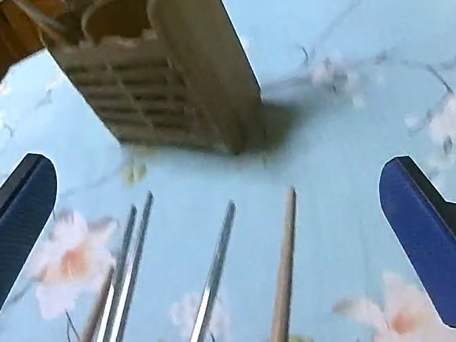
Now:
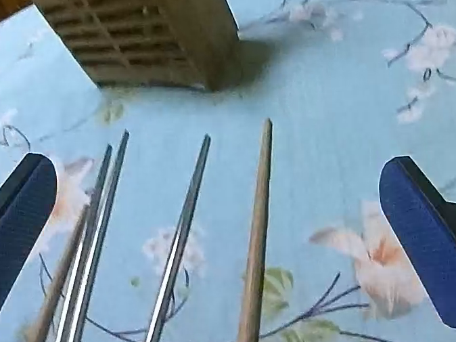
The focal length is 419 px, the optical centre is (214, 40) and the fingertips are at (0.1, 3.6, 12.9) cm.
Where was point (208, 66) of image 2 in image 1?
[231, 129]
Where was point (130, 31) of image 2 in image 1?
[154, 96]
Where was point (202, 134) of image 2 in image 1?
[227, 200]
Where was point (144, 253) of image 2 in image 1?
[171, 318]
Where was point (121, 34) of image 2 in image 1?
[144, 98]
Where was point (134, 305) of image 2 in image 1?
out of view
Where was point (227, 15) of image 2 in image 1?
[251, 81]
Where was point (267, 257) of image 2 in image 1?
[291, 322]
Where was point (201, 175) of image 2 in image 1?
[226, 241]
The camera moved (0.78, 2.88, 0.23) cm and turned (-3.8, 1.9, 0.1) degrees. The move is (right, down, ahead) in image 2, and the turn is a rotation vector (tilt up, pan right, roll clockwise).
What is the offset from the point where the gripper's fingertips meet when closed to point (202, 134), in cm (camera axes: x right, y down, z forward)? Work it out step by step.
Match in image 1: (227, 200)
Lens distortion: too large to triangulate
Estimated depth ≈ 28.0 cm
Right of the camera = (x - centre x) · depth / focal length = (202 - 214) · 28.0 / 419 = -0.8 cm
Down from the camera = (y - centre y) · depth / focal length = (134 - 40) · 28.0 / 419 = 6.3 cm
From the fingertips = (right, down, depth) - fingertips = (-0.8, 6.3, 28.0) - (0.1, 3.6, 12.9) = (-0.9, 2.7, 15.1) cm
If I closed now, would that point be between the fingertips? no
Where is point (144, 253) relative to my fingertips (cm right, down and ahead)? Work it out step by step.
Match in image 1: (171, 318)
Lens distortion: too large to triangulate
Estimated depth ≈ 21.8 cm
Right of the camera ≈ -4.1 cm
Down from the camera ≈ 12.4 cm
From the fingertips = (right, down, depth) - fingertips = (-4.1, 12.4, 21.8) - (0.1, 3.6, 12.9) = (-4.2, 8.8, 8.9) cm
If I closed now, would that point be between the fingertips? no
